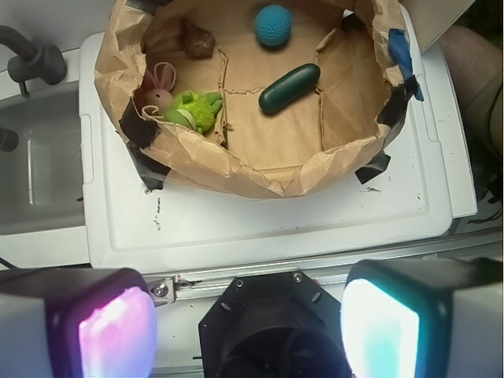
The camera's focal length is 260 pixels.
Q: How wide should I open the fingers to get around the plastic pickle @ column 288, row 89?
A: 2.8 centimeters
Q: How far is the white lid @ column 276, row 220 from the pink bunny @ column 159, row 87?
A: 19.2 centimeters
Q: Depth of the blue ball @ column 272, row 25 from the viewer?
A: 26.8 centimeters
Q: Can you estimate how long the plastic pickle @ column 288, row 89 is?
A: 7.4 centimeters
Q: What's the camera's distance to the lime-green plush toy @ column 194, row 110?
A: 25.5 centimeters
